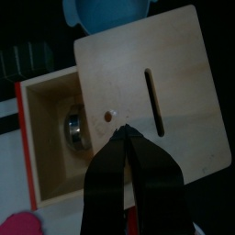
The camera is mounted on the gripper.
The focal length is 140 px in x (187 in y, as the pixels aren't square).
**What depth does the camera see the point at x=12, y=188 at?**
Looks like 25.9 cm.

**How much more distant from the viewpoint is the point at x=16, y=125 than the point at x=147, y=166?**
By about 19.5 cm.

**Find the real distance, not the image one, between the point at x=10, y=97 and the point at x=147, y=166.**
It comes to 30.4 cm.

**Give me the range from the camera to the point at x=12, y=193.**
That's 25.9 cm.

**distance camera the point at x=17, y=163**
I'd say 26.4 cm.

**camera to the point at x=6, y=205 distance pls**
Looks like 25.6 cm.

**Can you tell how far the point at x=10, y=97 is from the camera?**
The depth is 27.7 cm.

